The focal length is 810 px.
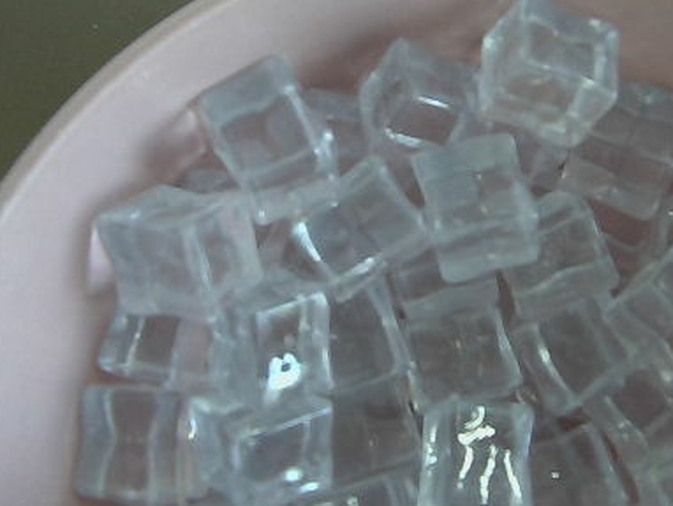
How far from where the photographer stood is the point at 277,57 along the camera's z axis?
0.550ft

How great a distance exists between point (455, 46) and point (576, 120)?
1.23 inches

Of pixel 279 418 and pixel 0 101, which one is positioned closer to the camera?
pixel 279 418

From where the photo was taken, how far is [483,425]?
0.18 metres

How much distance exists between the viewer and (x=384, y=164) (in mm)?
176

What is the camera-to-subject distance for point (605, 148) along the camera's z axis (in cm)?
18.0

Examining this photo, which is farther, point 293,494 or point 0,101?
point 0,101

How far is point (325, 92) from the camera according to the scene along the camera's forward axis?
176 millimetres

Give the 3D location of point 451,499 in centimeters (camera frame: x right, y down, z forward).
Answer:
(2.5, 5.3, 17.6)

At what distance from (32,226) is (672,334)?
0.13 metres

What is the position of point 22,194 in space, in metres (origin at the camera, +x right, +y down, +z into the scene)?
(-0.054, -0.010, 0.145)

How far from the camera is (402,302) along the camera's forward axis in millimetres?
179

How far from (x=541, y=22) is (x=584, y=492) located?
0.10 m

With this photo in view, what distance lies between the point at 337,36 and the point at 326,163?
27mm

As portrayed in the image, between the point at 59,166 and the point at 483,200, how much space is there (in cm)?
8.6

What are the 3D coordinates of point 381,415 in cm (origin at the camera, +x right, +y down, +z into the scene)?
(1.0, 3.5, 17.8)

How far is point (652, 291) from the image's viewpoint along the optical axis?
0.18m

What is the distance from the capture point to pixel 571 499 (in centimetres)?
17.7

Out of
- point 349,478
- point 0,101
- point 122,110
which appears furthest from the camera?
point 0,101

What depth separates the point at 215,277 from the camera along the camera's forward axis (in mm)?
169

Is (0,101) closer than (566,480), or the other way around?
(566,480)

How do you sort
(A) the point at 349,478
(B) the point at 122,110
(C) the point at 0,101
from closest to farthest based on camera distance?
(B) the point at 122,110 < (A) the point at 349,478 < (C) the point at 0,101

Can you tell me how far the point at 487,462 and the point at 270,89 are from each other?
3.62 inches
